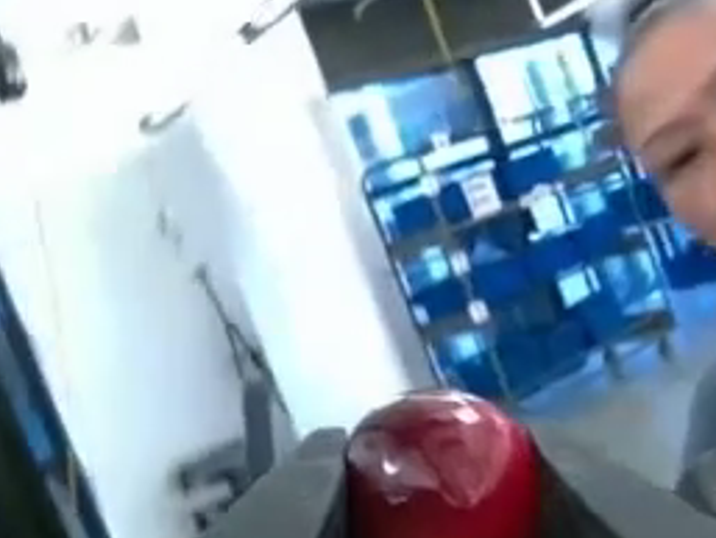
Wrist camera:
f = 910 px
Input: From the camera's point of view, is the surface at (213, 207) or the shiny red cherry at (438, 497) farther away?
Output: surface at (213, 207)
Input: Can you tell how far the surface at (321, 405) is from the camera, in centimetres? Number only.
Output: 435
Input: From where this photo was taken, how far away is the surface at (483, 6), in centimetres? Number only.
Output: 492
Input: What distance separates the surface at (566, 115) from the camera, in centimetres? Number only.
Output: 489
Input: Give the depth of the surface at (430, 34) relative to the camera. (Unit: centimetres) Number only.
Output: 486
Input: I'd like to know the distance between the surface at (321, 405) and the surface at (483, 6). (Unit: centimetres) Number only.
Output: 231
